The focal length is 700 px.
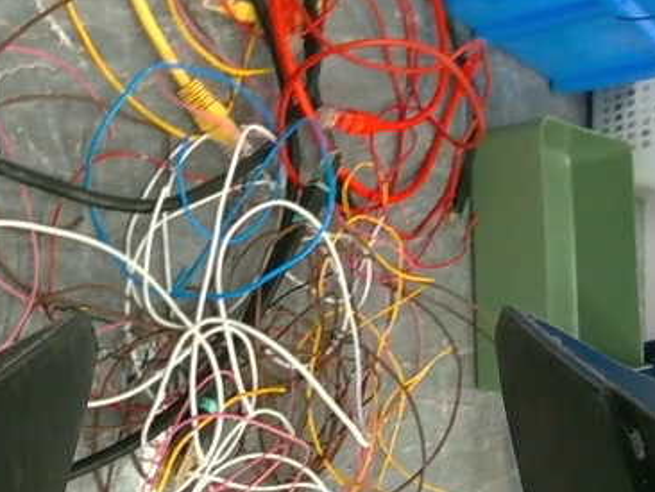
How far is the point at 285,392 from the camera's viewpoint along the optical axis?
375 millimetres

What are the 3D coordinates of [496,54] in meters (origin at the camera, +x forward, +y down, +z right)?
(0.568, -0.154, 0.136)

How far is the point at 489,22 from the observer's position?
0.518 m

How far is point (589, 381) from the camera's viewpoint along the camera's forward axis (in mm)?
104

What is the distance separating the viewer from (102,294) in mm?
297

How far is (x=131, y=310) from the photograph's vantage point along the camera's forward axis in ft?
1.003

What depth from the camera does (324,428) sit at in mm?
379

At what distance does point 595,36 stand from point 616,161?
5.53 inches

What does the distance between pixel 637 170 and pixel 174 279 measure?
48.9 cm

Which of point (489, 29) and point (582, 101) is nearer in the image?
point (489, 29)

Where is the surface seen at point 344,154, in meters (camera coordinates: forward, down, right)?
(0.420, -0.055, 0.010)

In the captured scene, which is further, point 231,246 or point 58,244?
point 231,246

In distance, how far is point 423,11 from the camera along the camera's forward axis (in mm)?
489

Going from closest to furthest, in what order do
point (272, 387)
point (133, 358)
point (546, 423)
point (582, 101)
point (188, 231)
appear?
point (546, 423), point (133, 358), point (188, 231), point (272, 387), point (582, 101)

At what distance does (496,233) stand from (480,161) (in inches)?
2.13

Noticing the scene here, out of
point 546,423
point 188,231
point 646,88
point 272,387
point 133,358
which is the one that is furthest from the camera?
point 646,88

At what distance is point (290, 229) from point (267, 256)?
0.064 feet

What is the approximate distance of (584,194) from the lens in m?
0.648

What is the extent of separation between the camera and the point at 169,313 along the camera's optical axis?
1.048 feet

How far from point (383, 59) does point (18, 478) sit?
39.1cm

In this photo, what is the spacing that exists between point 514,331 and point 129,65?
0.236 m

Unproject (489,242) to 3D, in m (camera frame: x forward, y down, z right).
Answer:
(0.514, -0.003, 0.117)

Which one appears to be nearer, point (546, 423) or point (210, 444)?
point (546, 423)
